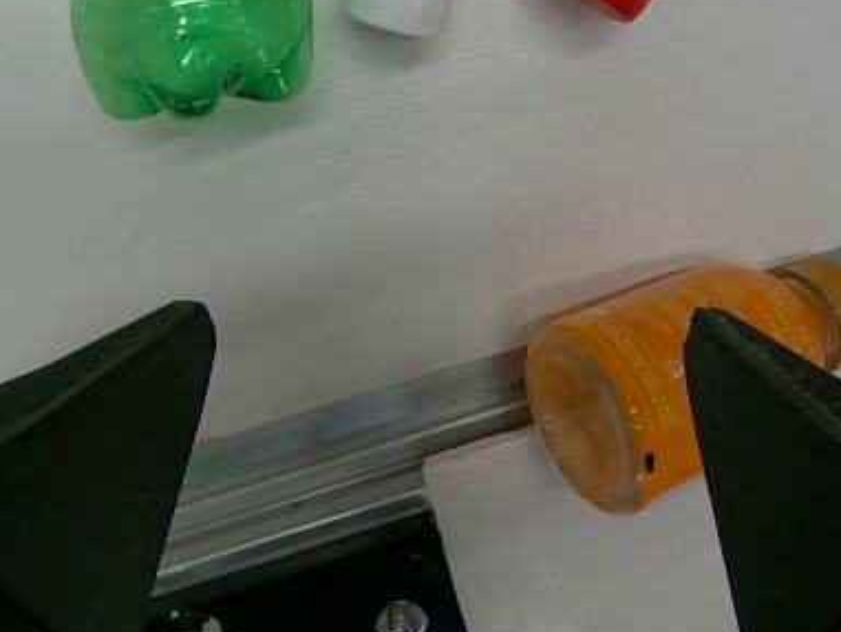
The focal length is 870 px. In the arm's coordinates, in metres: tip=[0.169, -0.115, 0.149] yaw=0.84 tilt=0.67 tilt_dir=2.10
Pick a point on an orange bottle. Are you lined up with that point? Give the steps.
Orange bottle: at (608, 390)
Spot straight below the gripper: (362, 170)
Offset right in the picture: about 0.064 m
Offset up in the picture: about -0.056 m
Picture right, in the arm's axes = (cos(yaw), sin(yaw)) = (cos(0.84), sin(0.84)) = (0.667, 0.745)
Picture up, in the arm's axes = (-sin(yaw), cos(yaw)) = (-0.745, 0.667)
Move = offset right * picture right + offset up * picture up = 0.064 * (0.667, 0.745) + (-0.056) * (-0.745, 0.667) = (0.084, 0.010) m
New position = tip + move = (0.169, -0.115) + (0.084, 0.010) = (0.253, -0.105) m
Distance to move = sqrt(0.084^2 + 0.010^2) = 0.085 m
Lined up (within 0.02 m)? 0.085 >= 0.02, so no
